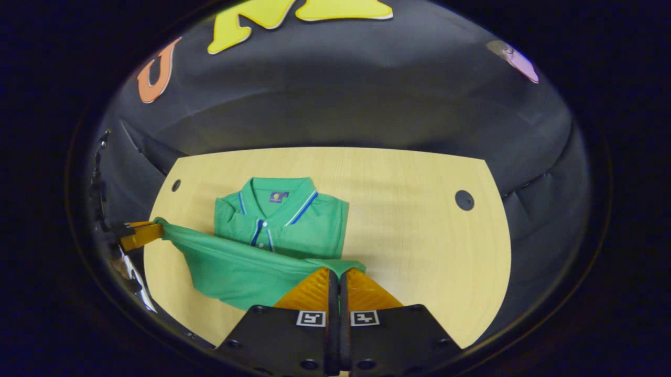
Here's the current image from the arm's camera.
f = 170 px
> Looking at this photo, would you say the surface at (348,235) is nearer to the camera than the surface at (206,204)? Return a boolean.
true
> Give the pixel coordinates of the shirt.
(272,241)
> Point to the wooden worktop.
(419,235)
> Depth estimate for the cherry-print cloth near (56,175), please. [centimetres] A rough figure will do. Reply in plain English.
I can't spot any cherry-print cloth.
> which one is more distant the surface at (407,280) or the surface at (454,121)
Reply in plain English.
The surface at (454,121) sits farther back.
